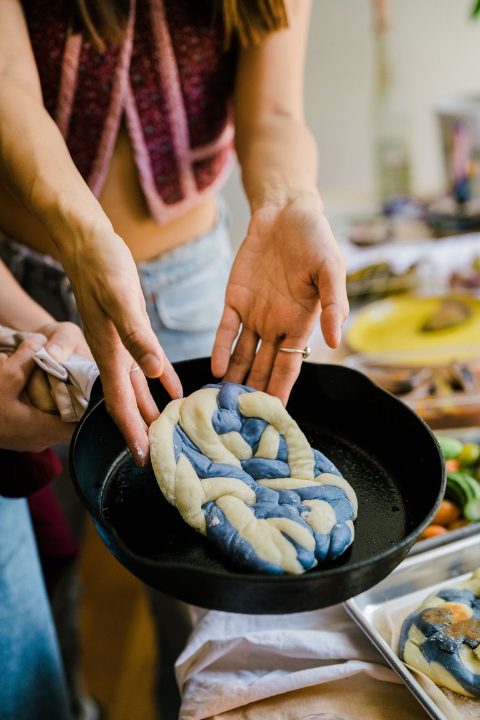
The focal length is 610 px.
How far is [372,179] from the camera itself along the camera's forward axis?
288 centimetres

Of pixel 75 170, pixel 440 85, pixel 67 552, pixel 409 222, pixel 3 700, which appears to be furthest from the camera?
pixel 440 85

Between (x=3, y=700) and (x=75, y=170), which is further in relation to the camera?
(x=3, y=700)

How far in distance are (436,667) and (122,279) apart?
1.62 feet

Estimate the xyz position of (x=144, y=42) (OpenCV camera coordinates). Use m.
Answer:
(-0.15, -0.48, 0.94)

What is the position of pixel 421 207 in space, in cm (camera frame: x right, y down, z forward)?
(59, -49, 199)

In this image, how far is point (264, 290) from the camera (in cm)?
84

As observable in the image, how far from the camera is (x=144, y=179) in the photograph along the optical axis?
39.7 inches

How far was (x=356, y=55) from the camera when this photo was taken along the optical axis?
2596mm

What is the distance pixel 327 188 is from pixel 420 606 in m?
2.39

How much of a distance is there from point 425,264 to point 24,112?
3.74 feet

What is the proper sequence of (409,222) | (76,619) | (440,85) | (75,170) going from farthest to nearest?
1. (440,85)
2. (409,222)
3. (76,619)
4. (75,170)

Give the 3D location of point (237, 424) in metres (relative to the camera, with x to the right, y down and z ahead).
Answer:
(0.00, 0.08, 0.72)

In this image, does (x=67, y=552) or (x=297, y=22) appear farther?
(x=67, y=552)

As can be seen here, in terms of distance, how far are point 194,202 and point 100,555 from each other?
139 centimetres

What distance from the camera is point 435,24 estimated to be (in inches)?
99.3

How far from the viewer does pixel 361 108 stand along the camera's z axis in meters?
2.72

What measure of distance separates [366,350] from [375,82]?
121cm

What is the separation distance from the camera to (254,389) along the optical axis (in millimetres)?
760

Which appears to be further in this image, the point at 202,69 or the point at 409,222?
the point at 409,222

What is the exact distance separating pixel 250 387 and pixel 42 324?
33 cm

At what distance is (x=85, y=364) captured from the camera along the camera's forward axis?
2.47 feet

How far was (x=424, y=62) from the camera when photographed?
2.62 m
